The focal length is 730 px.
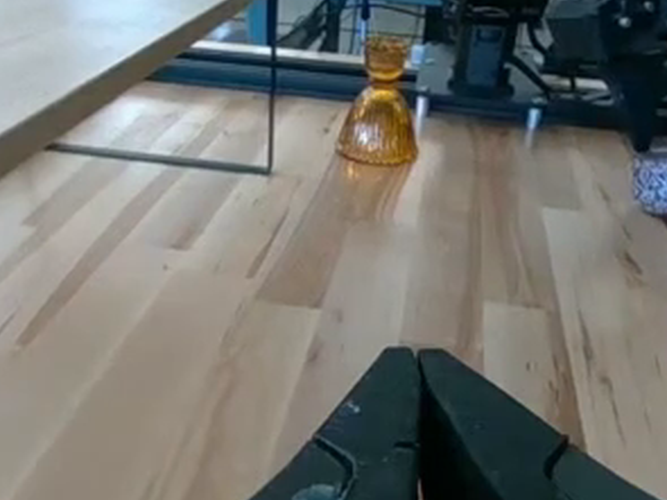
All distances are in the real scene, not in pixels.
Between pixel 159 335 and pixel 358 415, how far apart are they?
331 mm

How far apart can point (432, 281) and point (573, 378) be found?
0.112 metres

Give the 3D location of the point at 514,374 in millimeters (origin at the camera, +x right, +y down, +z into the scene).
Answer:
(96, 66, 383)

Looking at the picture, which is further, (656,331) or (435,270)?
(435,270)

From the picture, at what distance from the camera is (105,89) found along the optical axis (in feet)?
0.941

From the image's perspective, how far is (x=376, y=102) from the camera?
629mm

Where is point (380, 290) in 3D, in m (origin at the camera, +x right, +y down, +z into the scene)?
(0.029, 0.025, 0.449)

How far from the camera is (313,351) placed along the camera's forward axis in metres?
0.392

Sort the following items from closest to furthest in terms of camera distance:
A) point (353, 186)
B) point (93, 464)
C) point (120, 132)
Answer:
point (93, 464), point (353, 186), point (120, 132)

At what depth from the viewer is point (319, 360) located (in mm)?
385

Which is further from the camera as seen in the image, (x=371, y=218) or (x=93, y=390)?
(x=371, y=218)

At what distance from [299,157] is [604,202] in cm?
25.7

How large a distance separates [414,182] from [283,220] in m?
0.133

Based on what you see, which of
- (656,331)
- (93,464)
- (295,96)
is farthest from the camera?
(295,96)

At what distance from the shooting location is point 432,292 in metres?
0.450

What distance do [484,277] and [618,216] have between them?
16.3 cm

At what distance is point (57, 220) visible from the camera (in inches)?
19.94

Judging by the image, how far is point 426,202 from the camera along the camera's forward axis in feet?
1.860

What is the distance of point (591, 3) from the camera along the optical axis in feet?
1.486

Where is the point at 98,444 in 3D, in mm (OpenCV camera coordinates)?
(-105, 87, 326)

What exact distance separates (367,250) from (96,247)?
0.578 feet

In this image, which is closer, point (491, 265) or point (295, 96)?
point (491, 265)

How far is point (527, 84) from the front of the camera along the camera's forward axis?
0.771 meters
